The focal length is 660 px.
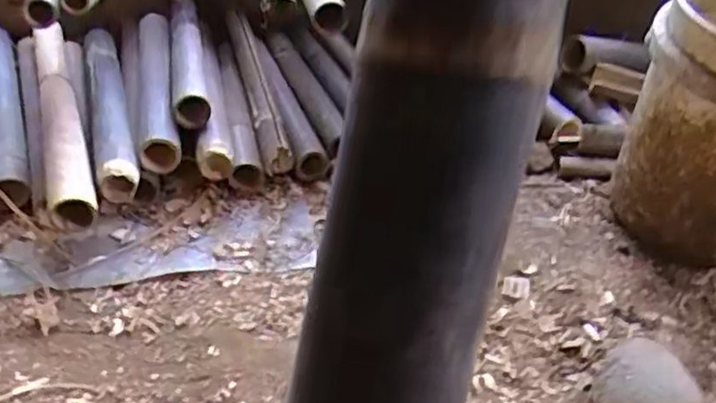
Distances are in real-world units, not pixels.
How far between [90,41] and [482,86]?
123.1cm

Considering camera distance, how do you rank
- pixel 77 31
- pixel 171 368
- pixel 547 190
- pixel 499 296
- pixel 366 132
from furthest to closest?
pixel 77 31, pixel 547 190, pixel 499 296, pixel 171 368, pixel 366 132

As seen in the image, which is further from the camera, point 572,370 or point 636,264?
point 636,264

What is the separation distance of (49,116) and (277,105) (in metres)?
0.377

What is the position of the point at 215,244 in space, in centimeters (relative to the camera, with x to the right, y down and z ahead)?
(-20.6, 6.2, 95.5)

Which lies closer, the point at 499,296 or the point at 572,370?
the point at 572,370

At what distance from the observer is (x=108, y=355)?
31.51 inches

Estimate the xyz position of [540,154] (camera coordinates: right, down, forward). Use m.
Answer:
(0.318, -0.083, 1.170)

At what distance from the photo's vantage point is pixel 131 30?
4.174 feet

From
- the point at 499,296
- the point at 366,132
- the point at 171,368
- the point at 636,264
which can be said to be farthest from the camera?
the point at 636,264

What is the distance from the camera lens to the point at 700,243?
1005 mm

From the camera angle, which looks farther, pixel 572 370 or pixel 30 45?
pixel 30 45

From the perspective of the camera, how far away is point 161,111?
1053mm

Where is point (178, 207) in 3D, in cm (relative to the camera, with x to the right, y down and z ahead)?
(-27.7, 0.9, 101.6)

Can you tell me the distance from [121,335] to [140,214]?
0.233 metres

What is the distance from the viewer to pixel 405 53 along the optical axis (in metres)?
0.185

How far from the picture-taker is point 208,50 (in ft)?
4.139

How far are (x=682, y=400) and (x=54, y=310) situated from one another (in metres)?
0.773

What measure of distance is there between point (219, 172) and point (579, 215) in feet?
1.947

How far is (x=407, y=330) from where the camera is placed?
19.8 centimetres

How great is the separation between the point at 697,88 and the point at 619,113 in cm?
45.0

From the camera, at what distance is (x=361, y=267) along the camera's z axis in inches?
8.24

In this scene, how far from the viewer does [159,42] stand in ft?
3.947
